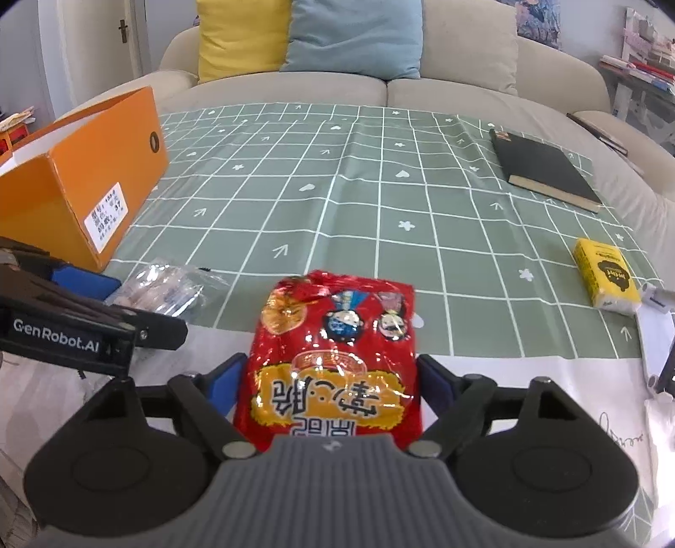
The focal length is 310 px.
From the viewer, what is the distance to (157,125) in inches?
12.31

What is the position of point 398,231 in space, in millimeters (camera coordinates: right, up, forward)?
(52, 43, 248)

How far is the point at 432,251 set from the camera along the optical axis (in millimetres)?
231

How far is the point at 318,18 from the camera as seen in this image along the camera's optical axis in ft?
2.38

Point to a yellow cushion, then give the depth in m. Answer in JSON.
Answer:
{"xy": [242, 38], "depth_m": 0.825}

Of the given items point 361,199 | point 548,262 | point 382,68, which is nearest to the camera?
point 548,262

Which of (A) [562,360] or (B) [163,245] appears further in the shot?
(B) [163,245]

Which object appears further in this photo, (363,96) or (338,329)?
(363,96)

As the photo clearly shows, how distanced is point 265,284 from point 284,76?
81.4 cm

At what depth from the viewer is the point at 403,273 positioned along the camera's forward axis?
0.21 metres

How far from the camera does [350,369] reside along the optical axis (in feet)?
0.40

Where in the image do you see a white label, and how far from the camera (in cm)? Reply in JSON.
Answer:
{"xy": [106, 217], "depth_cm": 22.0}

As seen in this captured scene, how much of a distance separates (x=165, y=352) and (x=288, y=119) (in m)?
0.44

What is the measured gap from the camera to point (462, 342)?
0.17m

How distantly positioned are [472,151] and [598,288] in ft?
0.88

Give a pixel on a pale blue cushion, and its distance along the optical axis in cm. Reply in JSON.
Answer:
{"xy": [358, 38], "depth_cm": 73.2}

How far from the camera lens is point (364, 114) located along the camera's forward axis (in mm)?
501

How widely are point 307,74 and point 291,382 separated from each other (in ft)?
2.98

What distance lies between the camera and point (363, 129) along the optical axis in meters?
0.43

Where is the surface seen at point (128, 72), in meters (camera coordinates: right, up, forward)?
(-1.855, 1.923, 1.907)
